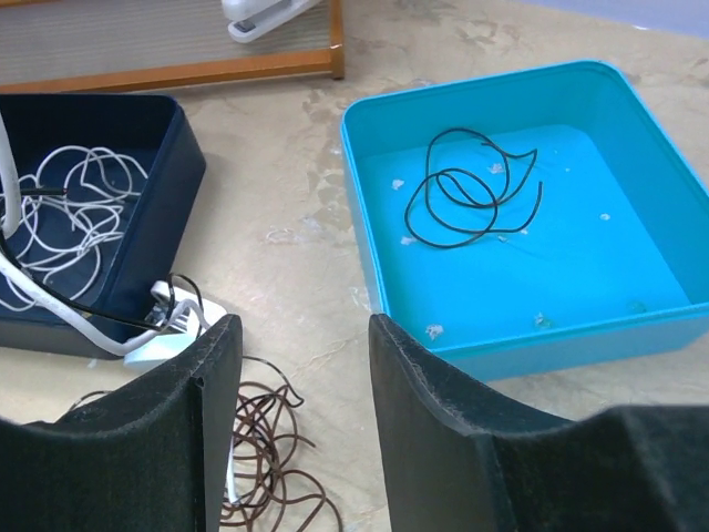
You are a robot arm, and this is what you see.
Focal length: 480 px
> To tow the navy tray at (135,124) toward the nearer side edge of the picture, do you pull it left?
Yes.
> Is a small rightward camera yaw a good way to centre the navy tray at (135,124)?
No.
